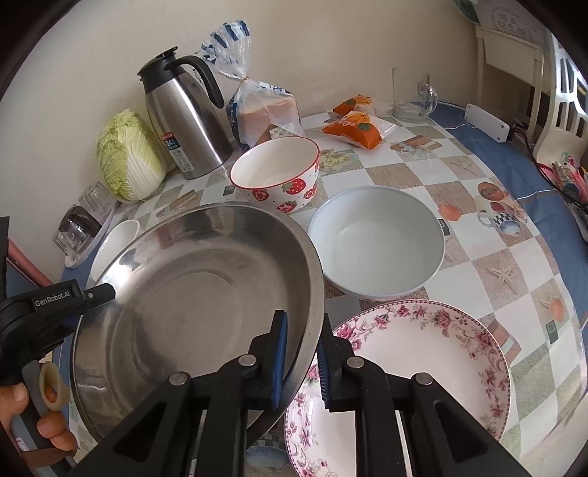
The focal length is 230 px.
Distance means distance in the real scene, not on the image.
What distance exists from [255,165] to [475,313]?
1.051ft

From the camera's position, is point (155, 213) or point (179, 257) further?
point (155, 213)

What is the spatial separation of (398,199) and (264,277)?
0.14 meters

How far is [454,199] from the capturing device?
23.5 centimetres

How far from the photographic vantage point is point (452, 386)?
13.1 cm

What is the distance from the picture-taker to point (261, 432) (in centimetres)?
7.3

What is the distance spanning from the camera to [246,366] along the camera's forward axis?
7.3cm

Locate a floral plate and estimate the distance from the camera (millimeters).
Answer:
(436,348), 152 millimeters

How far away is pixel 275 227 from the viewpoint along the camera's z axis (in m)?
0.17

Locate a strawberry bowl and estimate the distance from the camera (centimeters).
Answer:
(279, 174), 31.9 centimeters

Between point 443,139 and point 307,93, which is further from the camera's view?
point 307,93

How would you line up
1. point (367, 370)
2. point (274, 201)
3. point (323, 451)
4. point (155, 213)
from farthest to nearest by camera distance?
point (155, 213)
point (274, 201)
point (323, 451)
point (367, 370)

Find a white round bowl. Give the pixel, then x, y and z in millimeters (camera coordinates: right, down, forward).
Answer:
(377, 242), at (79, -16, 214)

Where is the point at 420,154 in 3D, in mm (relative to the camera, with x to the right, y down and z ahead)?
(196, -167, 296)

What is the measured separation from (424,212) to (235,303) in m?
0.18

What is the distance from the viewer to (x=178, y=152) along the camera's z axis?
353 millimetres

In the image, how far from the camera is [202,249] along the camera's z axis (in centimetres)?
19.5

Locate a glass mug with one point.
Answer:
(412, 95)

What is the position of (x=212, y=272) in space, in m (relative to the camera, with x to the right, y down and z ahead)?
(-0.072, 0.012, 0.181)

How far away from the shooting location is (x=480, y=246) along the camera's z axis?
0.19m

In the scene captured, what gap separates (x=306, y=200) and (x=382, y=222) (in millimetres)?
97
